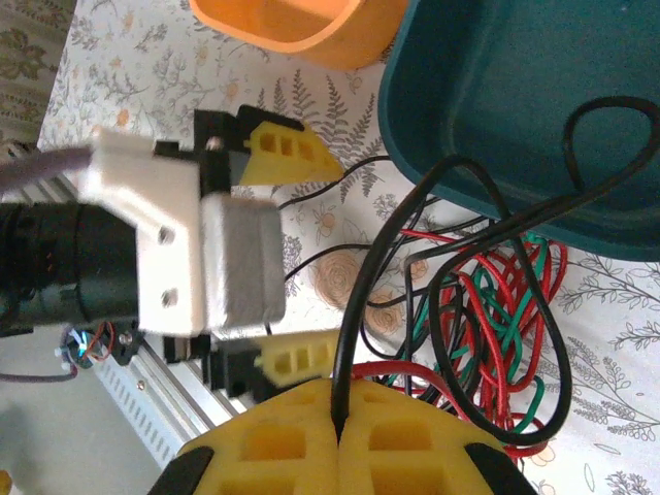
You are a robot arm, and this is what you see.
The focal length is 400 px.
How far from the camera would you say point <450, 425> is? Answer: 6.8 cm
i need the depth for point <55, 217> Answer: 16.8 cm
Is point <451, 46> nearer the camera than point <80, 258> is? Answer: No
